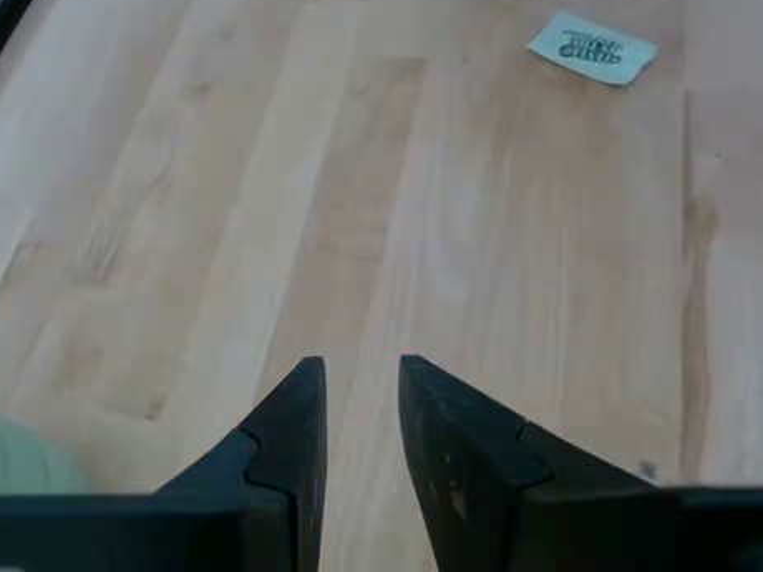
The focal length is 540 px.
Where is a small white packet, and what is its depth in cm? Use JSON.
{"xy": [599, 52], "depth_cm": 30.4}
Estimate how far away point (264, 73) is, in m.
0.359
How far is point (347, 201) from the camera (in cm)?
30.3
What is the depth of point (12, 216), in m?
0.357
